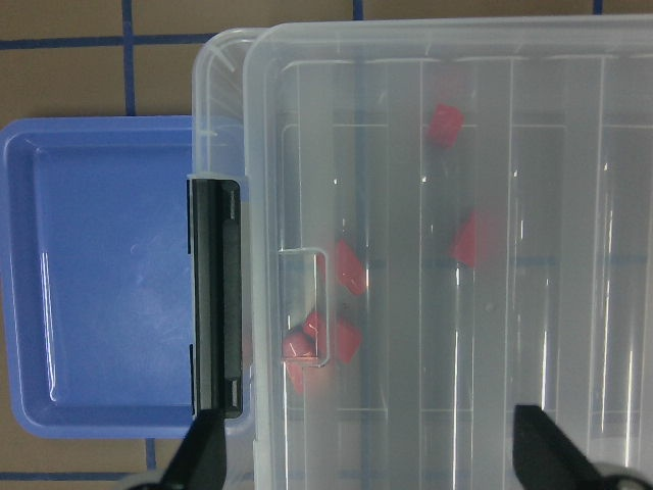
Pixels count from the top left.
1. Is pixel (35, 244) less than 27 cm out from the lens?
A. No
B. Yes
A
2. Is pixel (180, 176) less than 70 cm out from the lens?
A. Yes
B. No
A
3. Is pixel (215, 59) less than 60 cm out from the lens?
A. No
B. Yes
B
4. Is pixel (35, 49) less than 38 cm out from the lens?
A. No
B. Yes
A
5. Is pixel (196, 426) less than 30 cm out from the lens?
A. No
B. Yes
B
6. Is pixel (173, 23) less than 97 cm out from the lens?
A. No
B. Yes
B
